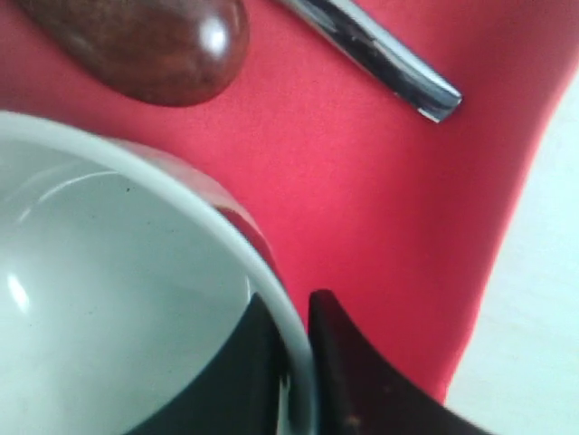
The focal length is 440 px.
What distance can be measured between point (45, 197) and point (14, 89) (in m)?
0.033

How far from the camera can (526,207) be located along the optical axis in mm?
142

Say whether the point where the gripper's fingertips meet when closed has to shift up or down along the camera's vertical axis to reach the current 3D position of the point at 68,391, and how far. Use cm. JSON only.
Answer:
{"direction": "down", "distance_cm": 2.7}

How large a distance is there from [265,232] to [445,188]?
0.060 m

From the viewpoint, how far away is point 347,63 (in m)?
0.124

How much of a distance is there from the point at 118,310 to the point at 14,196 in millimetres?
47

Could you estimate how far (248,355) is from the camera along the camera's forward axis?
0.084 meters

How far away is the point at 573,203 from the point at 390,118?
65 mm

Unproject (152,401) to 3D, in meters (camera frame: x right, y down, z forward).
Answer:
(-0.044, 0.065, 0.145)

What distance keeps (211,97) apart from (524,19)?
0.083 m

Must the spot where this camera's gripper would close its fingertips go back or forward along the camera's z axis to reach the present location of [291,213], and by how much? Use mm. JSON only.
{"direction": "forward", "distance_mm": 27}

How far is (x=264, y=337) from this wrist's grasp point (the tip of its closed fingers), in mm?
30

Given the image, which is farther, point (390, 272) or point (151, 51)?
point (390, 272)

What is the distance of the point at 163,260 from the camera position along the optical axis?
14.2 cm

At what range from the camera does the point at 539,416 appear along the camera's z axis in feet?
0.601

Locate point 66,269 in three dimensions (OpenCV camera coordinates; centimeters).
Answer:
(-7.0, 2.2, 14.2)

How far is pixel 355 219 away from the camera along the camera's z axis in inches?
5.77

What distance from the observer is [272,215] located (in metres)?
0.148

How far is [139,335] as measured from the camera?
146 mm

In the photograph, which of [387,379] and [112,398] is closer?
[387,379]

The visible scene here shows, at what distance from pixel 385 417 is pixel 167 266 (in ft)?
0.311

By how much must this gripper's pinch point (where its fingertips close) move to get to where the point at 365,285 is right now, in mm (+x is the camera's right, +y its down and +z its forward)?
(25, -4, 36)

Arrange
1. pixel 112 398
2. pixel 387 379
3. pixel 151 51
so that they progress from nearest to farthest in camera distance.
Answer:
pixel 387 379
pixel 151 51
pixel 112 398

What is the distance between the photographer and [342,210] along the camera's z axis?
146 millimetres

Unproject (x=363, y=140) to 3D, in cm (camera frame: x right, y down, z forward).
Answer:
(2.3, -1.8, 13.4)

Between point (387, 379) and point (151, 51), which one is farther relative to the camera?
point (151, 51)

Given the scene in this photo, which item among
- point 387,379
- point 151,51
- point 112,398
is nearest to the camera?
point 387,379
